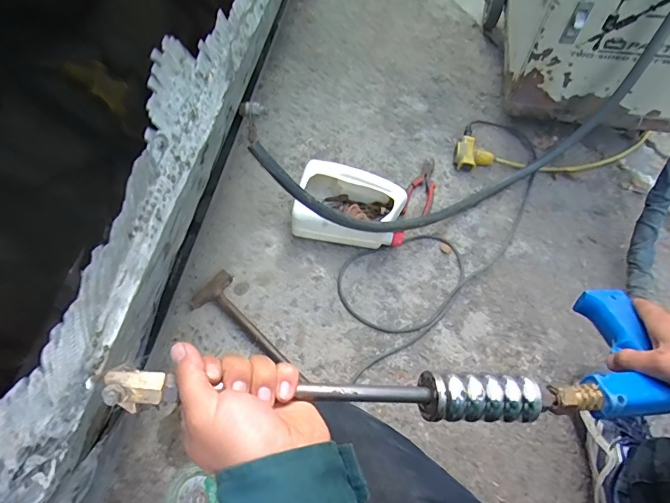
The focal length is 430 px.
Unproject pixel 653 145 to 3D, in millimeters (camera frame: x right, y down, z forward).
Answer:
(779, -258, 1040)

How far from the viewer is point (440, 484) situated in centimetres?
48.7

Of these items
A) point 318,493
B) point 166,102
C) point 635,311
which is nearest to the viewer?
point 318,493

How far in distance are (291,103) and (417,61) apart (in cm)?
38.6

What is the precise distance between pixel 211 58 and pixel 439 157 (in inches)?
26.64

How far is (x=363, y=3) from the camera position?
1367 millimetres

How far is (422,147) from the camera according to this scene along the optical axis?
104.0 centimetres

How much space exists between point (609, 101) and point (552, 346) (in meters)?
0.551

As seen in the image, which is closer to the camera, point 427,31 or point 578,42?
point 578,42

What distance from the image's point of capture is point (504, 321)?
32.80 inches

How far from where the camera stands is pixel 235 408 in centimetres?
27.0

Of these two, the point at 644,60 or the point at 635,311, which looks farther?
the point at 644,60

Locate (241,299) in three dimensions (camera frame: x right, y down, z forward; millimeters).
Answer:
(-187, 95, 844)

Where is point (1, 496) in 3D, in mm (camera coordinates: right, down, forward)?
(-208, 153, 265)

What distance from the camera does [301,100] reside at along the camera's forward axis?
3.690ft

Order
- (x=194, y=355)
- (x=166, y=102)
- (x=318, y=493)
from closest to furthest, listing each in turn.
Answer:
1. (x=318, y=493)
2. (x=194, y=355)
3. (x=166, y=102)

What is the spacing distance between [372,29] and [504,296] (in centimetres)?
91.2

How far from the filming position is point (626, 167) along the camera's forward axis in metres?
1.026

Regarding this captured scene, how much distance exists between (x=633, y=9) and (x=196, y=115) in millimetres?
783

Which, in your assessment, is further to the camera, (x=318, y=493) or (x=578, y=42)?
(x=578, y=42)

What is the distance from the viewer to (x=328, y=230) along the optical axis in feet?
2.776

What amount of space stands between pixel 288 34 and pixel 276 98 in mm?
253

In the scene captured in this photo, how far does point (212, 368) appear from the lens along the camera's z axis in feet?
1.045
